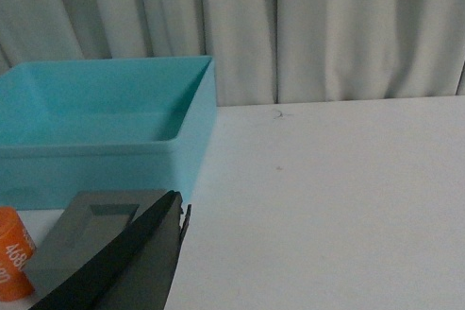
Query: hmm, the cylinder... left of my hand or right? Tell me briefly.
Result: Measured against the claw, the cylinder lies left.
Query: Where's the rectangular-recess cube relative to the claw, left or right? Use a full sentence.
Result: Relative to the gripper, the rectangular-recess cube is on the left.
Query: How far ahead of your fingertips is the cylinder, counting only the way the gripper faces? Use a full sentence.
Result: The gripper's remaining advance to be level with the cylinder is 14.9 cm.
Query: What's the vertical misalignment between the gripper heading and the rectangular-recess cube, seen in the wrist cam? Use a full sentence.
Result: In the gripper's frame, the rectangular-recess cube sits relative to its pointing line, up or down, at 20.1 cm down.
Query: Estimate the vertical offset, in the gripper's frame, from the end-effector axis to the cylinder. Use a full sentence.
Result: In the gripper's own frame, the cylinder's up/down displacement from the approach line is 20.8 cm down.
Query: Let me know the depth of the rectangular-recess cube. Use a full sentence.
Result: In camera coordinates, the rectangular-recess cube has a depth of 34.4 cm.
